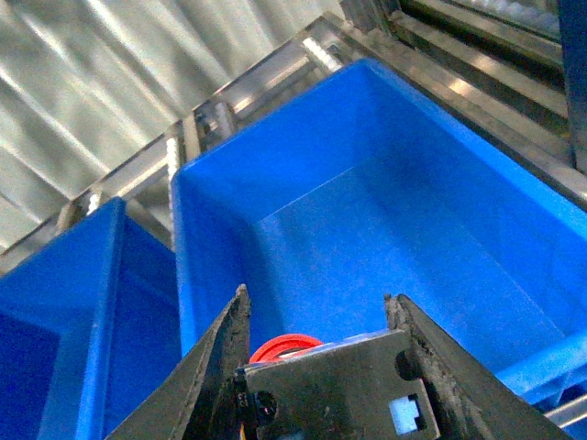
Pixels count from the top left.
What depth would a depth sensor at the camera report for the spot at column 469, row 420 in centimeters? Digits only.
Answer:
6.3
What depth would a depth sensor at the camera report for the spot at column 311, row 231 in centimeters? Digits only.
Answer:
57.4
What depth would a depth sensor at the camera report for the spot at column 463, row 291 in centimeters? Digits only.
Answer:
40.4
